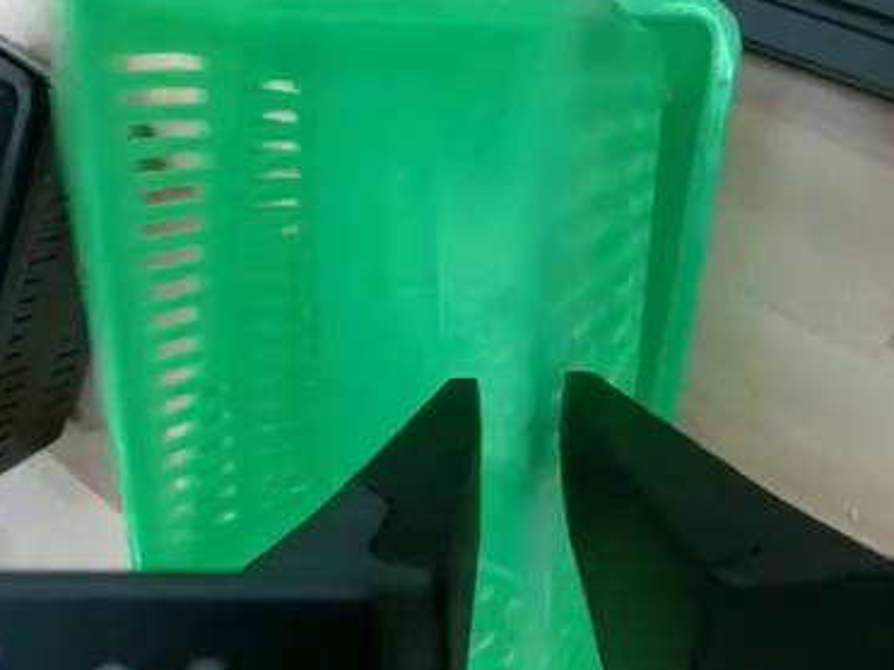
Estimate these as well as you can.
Q: Say how the jaws should travel, in their own frame, to arrive at the green basket at (316, 198). In centimeters, please. Use a full sentence.
A: Seen from the gripper's frame, the fingertips reach the green basket at (316, 198) by moving 4.3 cm to the left, 0.5 cm up and 9.5 cm forward.
